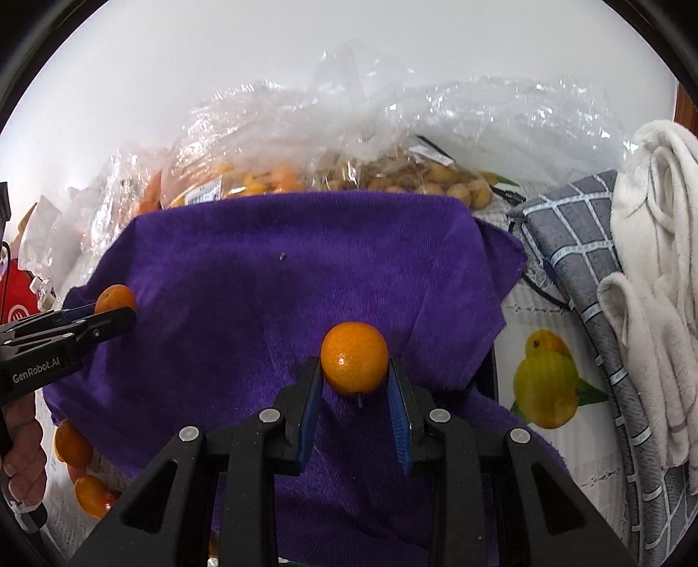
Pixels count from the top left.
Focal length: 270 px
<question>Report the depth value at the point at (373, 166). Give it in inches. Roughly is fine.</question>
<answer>about 8 inches</answer>
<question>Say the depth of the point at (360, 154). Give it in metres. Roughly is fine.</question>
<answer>about 0.20 metres</answer>
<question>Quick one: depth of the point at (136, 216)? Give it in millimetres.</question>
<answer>about 213 millimetres</answer>
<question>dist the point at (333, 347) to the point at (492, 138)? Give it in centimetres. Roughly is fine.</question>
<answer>about 18 centimetres</answer>
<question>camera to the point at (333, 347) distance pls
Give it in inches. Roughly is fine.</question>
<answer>about 4 inches</answer>
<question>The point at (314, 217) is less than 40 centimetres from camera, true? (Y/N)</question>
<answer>Y</answer>
